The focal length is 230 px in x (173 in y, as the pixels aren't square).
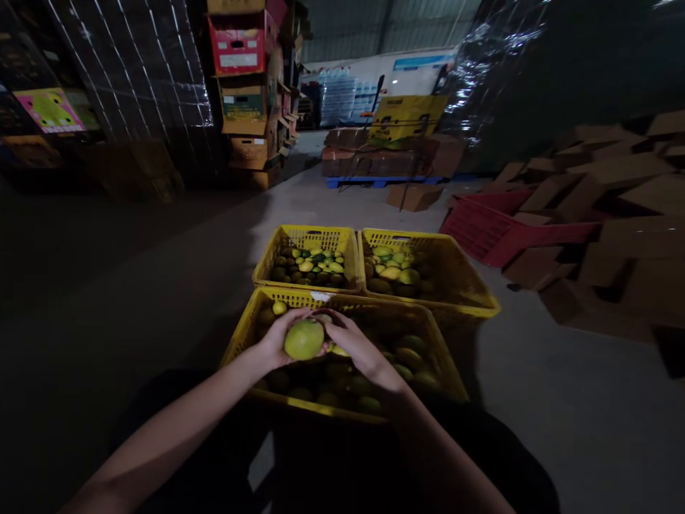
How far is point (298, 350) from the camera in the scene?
12.56 inches

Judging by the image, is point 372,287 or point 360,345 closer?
point 360,345

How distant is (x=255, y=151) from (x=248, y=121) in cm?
28.3

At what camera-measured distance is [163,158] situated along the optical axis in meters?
1.57

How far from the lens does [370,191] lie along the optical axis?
223.8 centimetres

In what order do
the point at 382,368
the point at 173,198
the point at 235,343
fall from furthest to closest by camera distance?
the point at 173,198, the point at 235,343, the point at 382,368

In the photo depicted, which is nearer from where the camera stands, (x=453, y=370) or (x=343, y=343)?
(x=343, y=343)

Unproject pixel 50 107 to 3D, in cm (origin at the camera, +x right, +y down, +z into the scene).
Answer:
(-216.9, -154.7, 107.2)

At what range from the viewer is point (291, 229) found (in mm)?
1088

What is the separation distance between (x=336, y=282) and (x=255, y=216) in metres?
1.01

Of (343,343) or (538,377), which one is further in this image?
(538,377)

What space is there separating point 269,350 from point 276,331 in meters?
0.03

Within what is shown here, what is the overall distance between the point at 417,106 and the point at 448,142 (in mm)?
497

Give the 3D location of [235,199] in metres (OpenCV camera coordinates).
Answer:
(-0.907, -0.671, 1.780)

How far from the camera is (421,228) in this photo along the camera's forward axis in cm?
184.8

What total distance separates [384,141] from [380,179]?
21.14 inches

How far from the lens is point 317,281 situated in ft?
3.39

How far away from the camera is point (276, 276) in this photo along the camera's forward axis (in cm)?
98.6

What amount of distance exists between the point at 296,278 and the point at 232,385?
75.7 cm

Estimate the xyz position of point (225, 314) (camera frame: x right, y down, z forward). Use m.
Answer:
(-0.488, 0.332, 0.872)

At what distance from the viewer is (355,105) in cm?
734.4

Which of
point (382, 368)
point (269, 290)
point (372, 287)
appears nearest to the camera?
point (382, 368)

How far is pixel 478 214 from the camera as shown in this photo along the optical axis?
149.7 cm
